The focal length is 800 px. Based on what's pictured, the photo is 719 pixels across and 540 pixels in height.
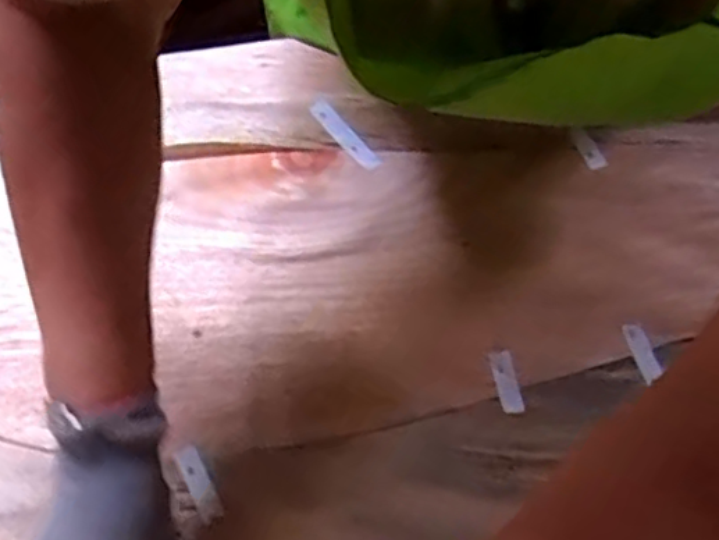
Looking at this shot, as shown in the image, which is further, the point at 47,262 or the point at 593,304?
the point at 593,304

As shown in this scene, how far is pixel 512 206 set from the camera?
1.809 ft

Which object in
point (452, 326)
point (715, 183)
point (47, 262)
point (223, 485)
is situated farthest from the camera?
point (715, 183)

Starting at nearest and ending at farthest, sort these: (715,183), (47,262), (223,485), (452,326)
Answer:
(47,262)
(223,485)
(452,326)
(715,183)

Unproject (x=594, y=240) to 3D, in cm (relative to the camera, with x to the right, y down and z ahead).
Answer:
(15.7, -2.0, 55.0)

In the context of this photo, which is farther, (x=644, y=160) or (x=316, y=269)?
(x=644, y=160)

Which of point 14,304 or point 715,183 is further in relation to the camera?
point 715,183

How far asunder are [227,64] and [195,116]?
7.1 cm

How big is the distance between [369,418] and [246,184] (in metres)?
0.175

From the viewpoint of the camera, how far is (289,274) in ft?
1.697

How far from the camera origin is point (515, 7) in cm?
34.6

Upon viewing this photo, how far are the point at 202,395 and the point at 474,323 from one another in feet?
0.585

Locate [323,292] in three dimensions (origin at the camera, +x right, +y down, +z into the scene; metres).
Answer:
(-0.023, 0.015, 0.516)

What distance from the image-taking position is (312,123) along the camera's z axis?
1.837 ft

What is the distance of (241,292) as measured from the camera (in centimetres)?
50.9

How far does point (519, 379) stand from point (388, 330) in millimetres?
86

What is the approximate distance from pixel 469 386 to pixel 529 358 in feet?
0.137

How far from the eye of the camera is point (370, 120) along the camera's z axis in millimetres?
562

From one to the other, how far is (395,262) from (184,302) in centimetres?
14.0

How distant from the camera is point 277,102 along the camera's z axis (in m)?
0.569

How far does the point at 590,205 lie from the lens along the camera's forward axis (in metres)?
0.560

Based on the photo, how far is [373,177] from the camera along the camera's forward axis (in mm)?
548

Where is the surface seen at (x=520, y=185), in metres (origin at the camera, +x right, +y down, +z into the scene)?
(0.110, -0.058, 0.558)
